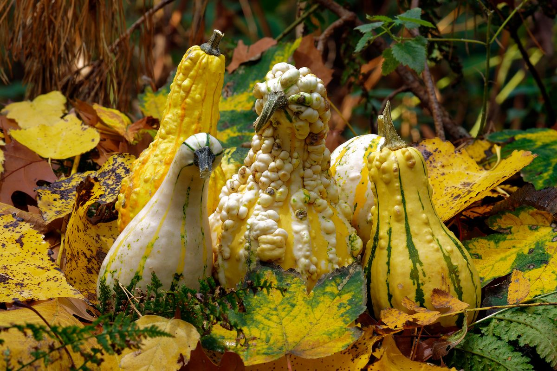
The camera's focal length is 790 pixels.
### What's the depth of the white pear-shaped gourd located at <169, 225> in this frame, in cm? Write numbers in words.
Fifty-nine centimetres

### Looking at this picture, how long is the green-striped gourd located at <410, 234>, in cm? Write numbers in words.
Seventeen centimetres

